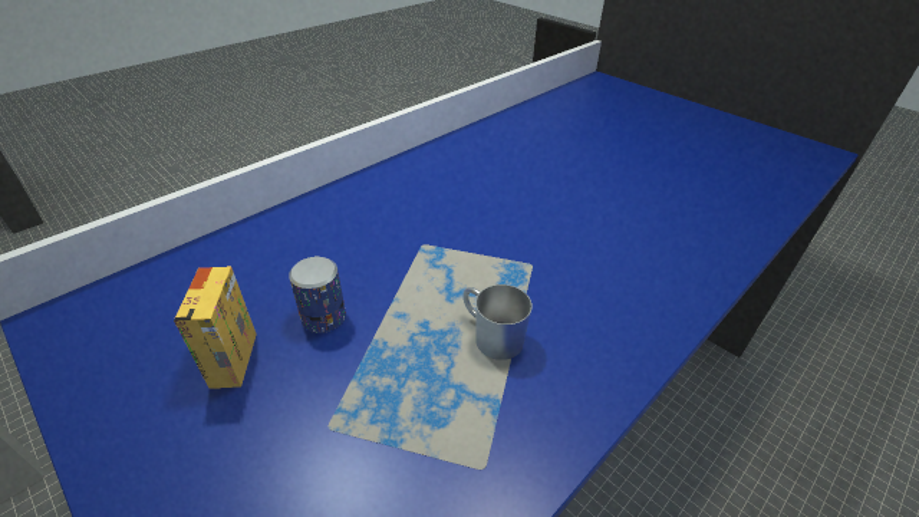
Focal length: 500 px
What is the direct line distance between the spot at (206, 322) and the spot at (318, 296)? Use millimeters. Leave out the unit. 165
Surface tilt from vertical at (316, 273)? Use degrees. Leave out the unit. 90
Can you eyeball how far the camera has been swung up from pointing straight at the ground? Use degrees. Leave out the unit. 50
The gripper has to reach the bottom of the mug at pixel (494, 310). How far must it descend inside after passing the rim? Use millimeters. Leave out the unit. 84
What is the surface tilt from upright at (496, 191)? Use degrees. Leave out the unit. 90
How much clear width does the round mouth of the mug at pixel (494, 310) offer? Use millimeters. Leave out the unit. 83
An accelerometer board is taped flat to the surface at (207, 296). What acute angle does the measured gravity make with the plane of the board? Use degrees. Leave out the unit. 90
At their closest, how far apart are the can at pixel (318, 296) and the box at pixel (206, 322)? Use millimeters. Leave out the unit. 73
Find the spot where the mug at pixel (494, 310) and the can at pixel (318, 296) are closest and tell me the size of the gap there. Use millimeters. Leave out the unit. 199
